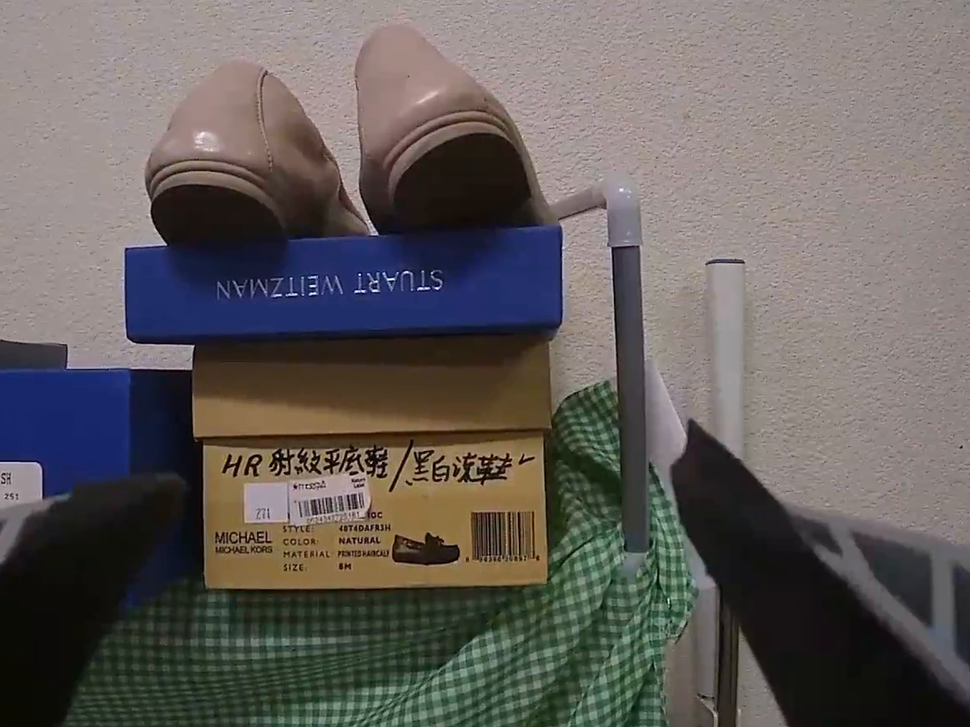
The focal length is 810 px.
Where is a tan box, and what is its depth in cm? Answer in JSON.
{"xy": [371, 522], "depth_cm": 32.3}
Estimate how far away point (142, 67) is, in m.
0.668
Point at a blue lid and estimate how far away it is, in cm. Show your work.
Location: (341, 285)
Edges: (124, 293), (563, 278)
Size in pixels = sqrt((563 - 124)**2 + (293 - 278)**2) = 439 px
True size ~ 16.7 cm
Depth = focal length * true size / size in pixels = 810 * 16.7 / 439 = 30.8 cm
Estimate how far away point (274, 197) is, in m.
0.290
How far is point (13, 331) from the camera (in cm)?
66.0
